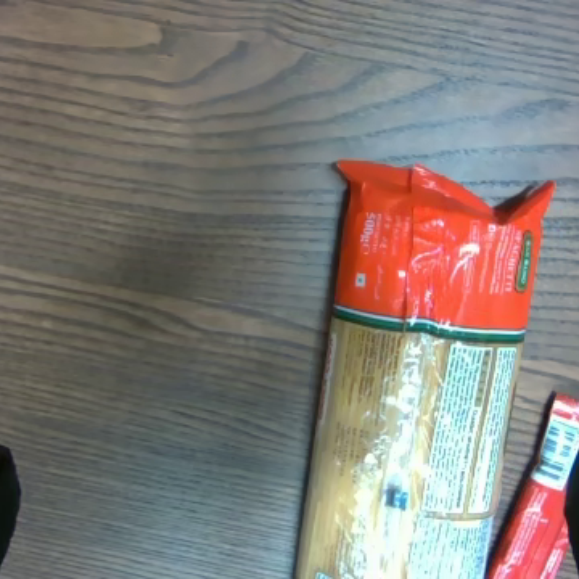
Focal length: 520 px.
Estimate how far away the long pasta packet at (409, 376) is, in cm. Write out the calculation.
True size ≈ 8.1 cm
Edges: (325, 368), (515, 388)
Apparent size = sqrt((515 - 325)^2 + (388 - 368)^2) = 191 px
Distance from the camera = focal length * true size / apparent size = 520 * 8.1 / 191 = 22.1 cm
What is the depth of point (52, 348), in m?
0.254
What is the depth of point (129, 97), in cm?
23.8
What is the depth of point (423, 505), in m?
0.222
